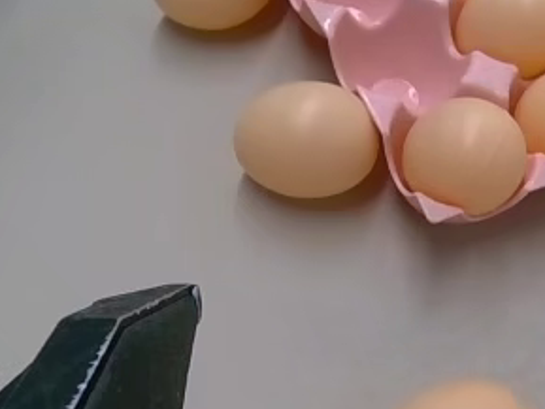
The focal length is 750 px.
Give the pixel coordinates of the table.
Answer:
[49, 159]

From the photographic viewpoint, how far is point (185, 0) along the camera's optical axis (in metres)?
0.297

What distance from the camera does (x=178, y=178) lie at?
26.9cm

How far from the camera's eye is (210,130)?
28.3 centimetres

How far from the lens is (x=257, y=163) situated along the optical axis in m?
0.250

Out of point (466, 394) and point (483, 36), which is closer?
point (466, 394)

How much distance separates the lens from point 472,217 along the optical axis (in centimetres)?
23.9

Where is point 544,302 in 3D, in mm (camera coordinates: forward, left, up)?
(233, -89, -32)

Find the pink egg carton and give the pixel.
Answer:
(383, 55)

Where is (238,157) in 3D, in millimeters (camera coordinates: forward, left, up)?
(258, 11, 16)

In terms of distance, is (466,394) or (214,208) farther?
(214,208)

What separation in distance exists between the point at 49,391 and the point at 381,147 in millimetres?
220

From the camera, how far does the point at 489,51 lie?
265mm

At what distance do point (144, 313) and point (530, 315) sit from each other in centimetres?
17.8

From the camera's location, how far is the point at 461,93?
0.844 ft

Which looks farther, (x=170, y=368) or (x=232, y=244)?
(x=232, y=244)

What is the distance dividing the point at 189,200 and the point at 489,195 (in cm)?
10.1

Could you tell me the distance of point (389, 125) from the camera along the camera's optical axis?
9.71 inches

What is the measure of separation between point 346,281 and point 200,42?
4.98 inches
